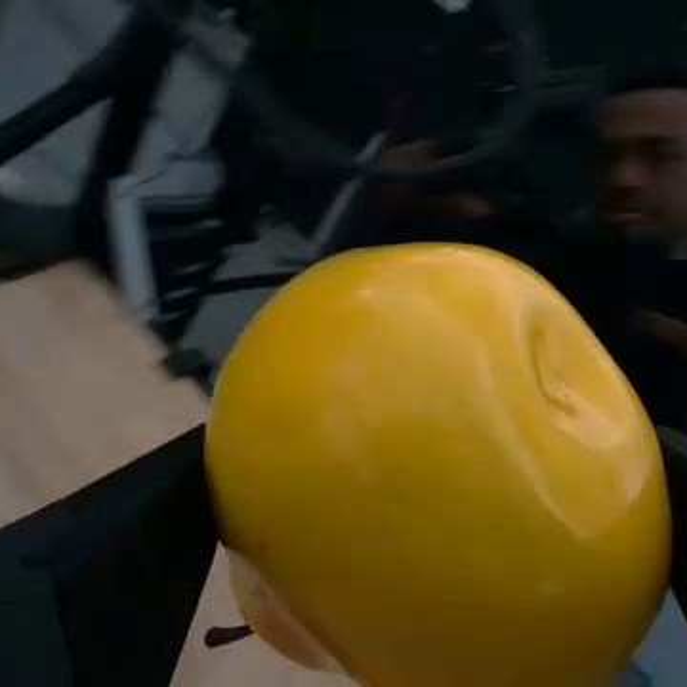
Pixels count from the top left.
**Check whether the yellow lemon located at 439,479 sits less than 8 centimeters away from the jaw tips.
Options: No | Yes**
Yes

